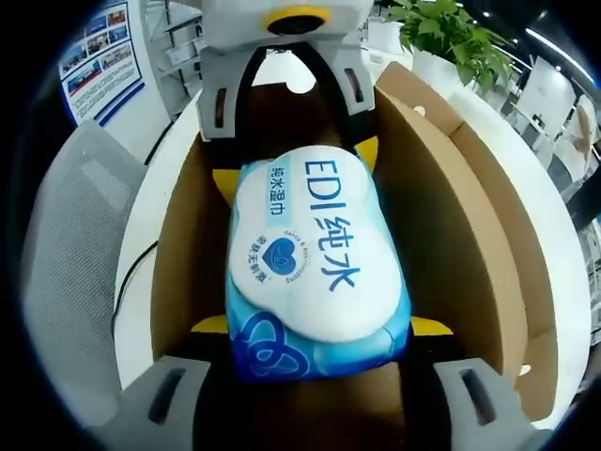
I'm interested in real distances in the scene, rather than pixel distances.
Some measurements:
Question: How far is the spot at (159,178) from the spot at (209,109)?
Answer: 19.8 cm

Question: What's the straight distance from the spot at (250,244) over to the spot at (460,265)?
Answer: 10.8 cm

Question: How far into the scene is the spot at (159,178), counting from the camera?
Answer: 20.8 cm

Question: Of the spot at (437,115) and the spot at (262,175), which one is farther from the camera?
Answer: the spot at (437,115)

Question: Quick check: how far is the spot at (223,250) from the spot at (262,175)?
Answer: 7.0 cm

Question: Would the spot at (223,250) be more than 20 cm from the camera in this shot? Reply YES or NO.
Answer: NO

